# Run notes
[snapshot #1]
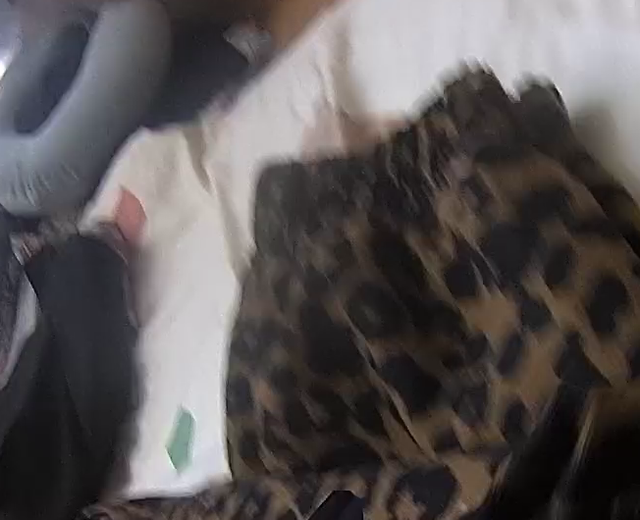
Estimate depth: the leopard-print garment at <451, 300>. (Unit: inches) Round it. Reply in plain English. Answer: It's about 9 inches away.
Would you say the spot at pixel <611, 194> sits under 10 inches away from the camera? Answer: Yep
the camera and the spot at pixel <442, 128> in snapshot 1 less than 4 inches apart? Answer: Nope
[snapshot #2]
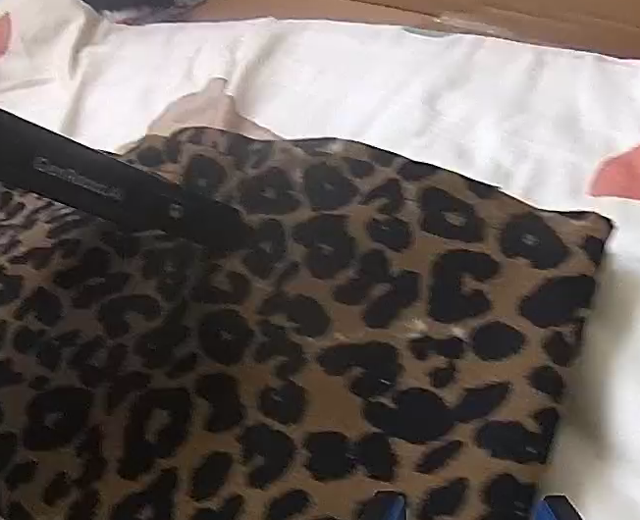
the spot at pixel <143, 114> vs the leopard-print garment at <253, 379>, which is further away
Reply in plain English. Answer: The spot at pixel <143, 114> is farther.
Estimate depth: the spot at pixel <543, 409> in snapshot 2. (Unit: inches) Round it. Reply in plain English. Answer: About 8 inches from the camera.
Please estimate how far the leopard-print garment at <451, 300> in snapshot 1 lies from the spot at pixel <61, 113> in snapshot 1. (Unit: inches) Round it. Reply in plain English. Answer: I get 24 inches.
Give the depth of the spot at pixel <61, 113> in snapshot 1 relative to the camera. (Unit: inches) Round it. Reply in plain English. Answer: I'd estimate 29 inches.
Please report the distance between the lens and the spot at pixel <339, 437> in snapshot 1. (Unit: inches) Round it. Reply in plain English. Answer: I'd estimate 10 inches.
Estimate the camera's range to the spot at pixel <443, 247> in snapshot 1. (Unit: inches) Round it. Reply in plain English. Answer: About 9 inches.
